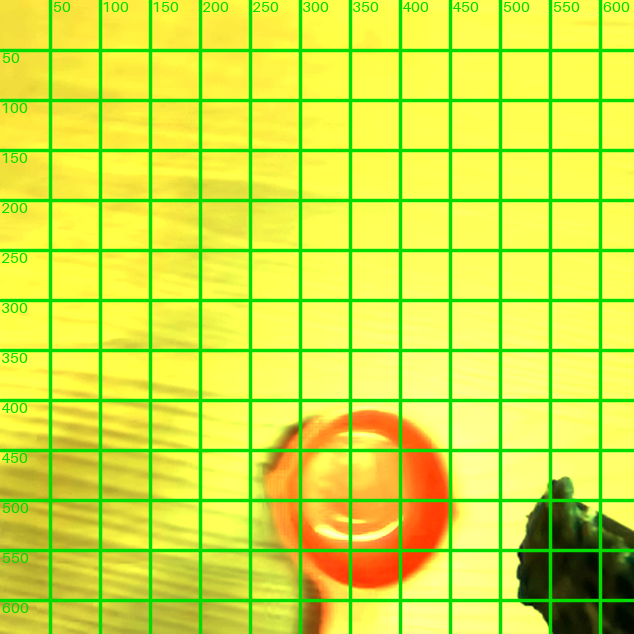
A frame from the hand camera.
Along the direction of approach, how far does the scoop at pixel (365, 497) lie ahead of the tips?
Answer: ~98 mm
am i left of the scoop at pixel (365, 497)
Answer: yes
